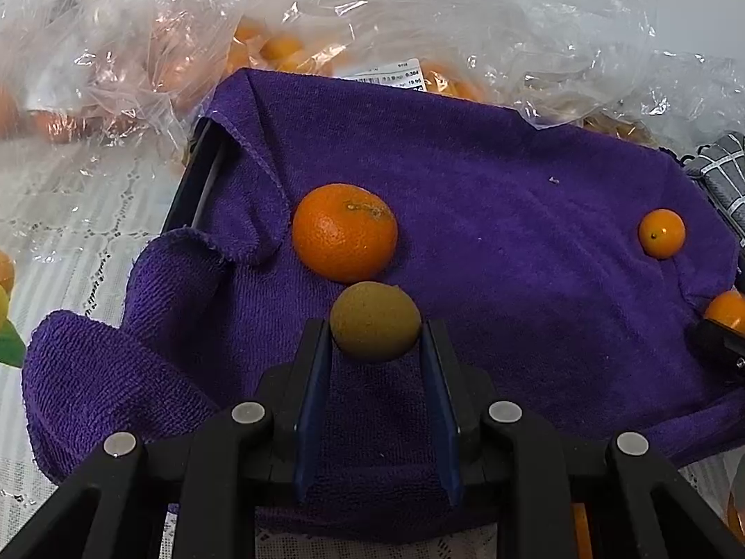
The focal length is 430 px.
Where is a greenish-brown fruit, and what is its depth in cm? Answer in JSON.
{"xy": [375, 321], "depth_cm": 11.3}
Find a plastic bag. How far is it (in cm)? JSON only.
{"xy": [486, 19], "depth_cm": 27.6}
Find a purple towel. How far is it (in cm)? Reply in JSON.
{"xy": [521, 228], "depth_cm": 22.1}
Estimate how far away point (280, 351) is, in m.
0.141
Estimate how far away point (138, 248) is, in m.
0.164
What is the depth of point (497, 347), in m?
0.161
